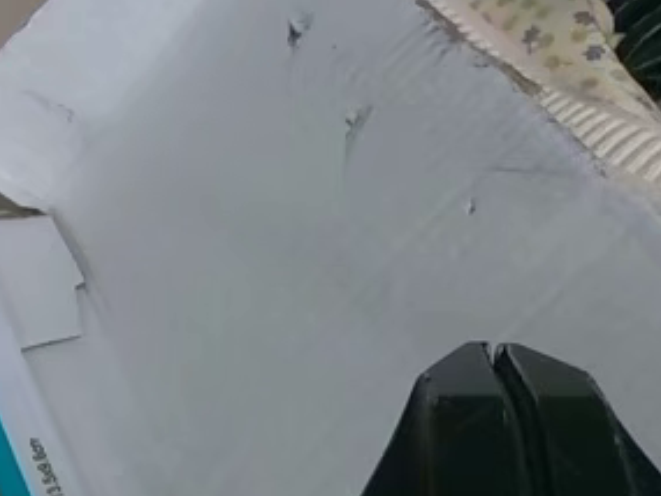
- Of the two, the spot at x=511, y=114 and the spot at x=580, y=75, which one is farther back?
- The spot at x=580, y=75
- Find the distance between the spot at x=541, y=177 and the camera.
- 0.170 m
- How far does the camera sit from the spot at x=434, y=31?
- 0.198 m
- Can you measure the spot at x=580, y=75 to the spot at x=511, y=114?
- 0.073 m
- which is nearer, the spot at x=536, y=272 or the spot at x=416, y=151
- The spot at x=536, y=272
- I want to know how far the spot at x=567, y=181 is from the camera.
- 0.167 m
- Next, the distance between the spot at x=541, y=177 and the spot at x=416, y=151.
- 0.031 m
